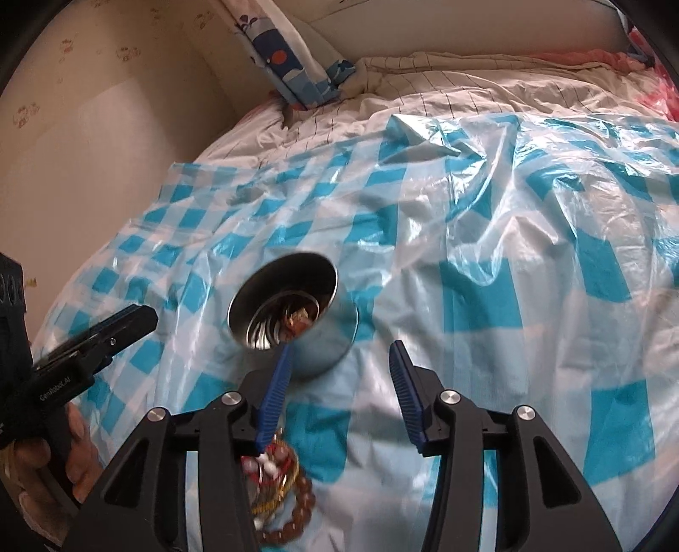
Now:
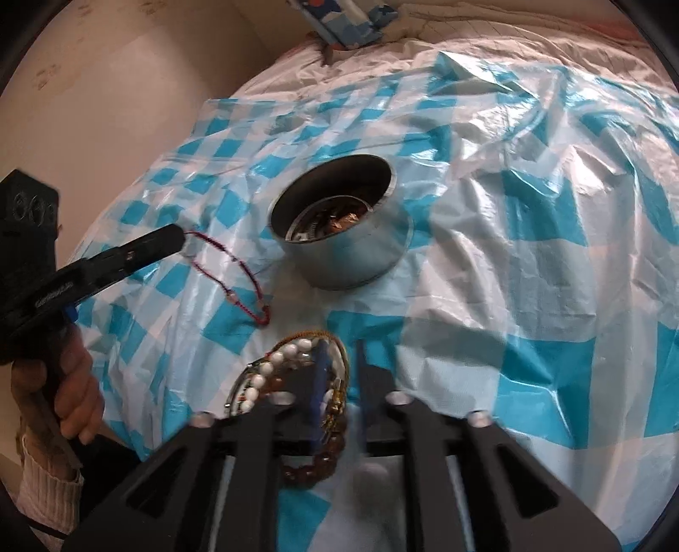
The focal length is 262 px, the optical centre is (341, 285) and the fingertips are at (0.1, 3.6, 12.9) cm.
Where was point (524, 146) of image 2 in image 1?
[465, 228]
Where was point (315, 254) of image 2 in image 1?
[271, 355]
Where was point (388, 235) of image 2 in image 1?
[336, 331]
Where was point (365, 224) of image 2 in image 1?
[313, 330]
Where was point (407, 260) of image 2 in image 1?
[353, 354]
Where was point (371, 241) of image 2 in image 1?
[320, 341]
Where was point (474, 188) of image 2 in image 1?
[414, 282]
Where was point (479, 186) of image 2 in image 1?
[419, 279]
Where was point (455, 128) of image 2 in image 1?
[401, 207]
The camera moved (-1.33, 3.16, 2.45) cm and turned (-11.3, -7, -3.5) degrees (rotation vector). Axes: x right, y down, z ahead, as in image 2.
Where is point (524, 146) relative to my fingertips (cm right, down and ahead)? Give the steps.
In image 1: (465, 228)
Lens distortion: too large to triangulate
Estimated depth ≈ 14.4 cm
Right of the camera ≈ 14.2 cm
Down from the camera ≈ -10.7 cm
From the fingertips = (right, down, depth) - fingertips = (14.2, -10.7, 14.4) - (0.1, 3.6, 12.9) = (14.1, -14.3, 1.5) cm
Between the fingers? no
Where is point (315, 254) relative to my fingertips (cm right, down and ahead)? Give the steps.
In image 1: (271, 355)
Lens distortion: too large to triangulate
Estimated depth ≈ 16.0 cm
Right of the camera = (x - centre x) * depth / focal length = (315 - 341) * 16.0 / 262 = -1.6 cm
Down from the camera = (y - centre y) * depth / focal length = (254 - 285) * 16.0 / 262 = -1.9 cm
From the fingertips = (right, down, depth) - fingertips = (-1.6, -1.9, 16.0) - (0.1, 3.6, 12.9) = (-1.7, -5.5, 3.1) cm
Between the fingers? no
